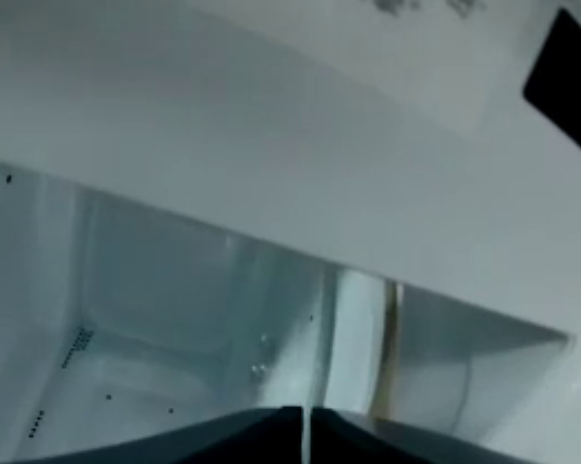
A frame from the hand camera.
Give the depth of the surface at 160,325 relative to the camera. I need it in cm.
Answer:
32.2 centimetres
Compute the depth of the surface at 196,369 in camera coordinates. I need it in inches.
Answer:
13.3 inches
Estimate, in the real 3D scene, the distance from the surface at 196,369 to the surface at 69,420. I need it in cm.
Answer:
13.5 centimetres
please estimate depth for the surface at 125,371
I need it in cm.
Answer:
30.8 centimetres
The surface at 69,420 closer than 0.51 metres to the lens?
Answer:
Yes
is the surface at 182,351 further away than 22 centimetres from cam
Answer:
Yes
